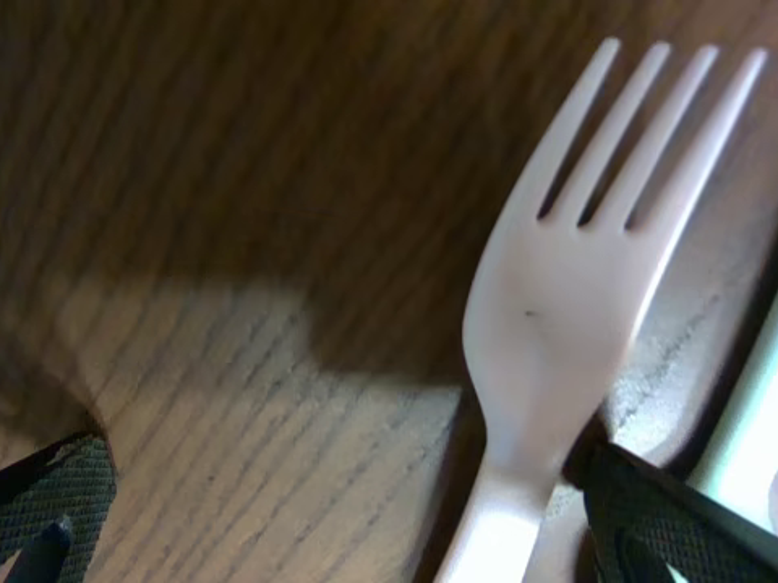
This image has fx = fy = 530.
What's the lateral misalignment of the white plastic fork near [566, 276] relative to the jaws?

right: 33 millimetres

